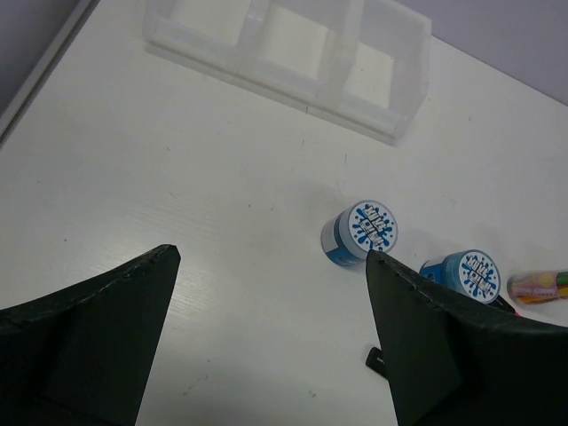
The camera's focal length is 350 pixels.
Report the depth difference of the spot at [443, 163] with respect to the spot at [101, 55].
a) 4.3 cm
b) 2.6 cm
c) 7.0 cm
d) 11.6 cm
d
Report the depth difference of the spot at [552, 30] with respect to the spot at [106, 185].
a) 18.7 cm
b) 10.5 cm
a
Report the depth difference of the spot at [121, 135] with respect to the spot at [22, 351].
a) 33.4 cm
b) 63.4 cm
a
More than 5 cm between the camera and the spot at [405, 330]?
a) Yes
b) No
a
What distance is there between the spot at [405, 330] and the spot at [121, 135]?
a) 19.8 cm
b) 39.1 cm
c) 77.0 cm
b
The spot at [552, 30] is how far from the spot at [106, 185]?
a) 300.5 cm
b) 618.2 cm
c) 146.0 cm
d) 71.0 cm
d
